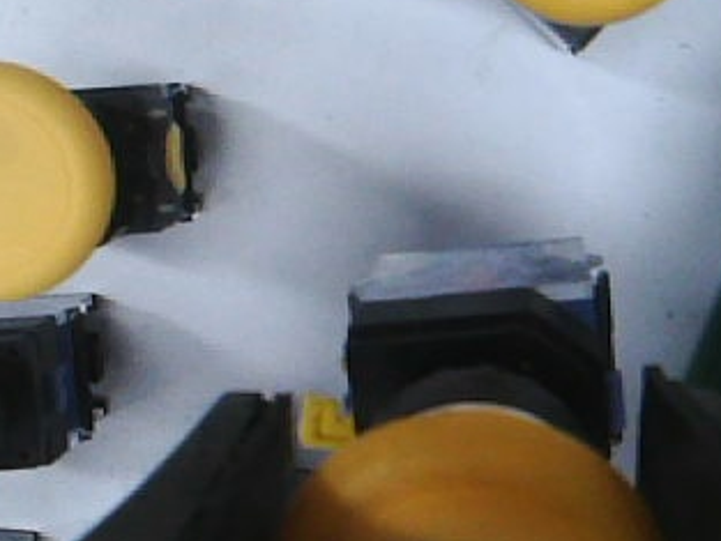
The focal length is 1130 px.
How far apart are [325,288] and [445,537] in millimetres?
159

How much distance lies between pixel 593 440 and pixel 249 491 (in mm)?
51

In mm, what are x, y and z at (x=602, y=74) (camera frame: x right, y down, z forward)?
(53, -43, 245)

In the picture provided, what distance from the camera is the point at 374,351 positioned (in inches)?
5.51

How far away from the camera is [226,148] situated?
255 millimetres

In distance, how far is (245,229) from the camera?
10.14 inches

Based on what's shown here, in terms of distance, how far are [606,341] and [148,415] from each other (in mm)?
145

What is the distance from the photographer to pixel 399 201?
9.99 inches

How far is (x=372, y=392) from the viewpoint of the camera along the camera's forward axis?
14.2 cm

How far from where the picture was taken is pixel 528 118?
248mm

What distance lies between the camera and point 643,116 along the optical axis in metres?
0.246

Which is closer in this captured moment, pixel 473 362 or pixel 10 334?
pixel 473 362

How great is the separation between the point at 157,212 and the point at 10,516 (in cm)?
9.6

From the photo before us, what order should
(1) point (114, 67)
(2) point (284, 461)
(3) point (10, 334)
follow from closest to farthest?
(2) point (284, 461), (3) point (10, 334), (1) point (114, 67)

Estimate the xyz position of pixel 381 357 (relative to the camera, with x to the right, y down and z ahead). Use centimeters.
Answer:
(0.3, 1.1, 14.0)

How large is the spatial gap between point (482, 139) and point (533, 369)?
0.390 ft

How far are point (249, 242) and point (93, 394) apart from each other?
0.165 ft

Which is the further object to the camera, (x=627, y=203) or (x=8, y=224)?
(x=627, y=203)

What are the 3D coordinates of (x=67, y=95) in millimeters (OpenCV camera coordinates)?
(-46, -28, 182)

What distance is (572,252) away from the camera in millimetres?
175

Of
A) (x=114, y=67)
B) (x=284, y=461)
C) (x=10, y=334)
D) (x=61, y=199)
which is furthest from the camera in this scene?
(x=114, y=67)

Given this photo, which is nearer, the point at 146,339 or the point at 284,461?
the point at 284,461

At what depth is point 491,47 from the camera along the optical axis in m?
0.246
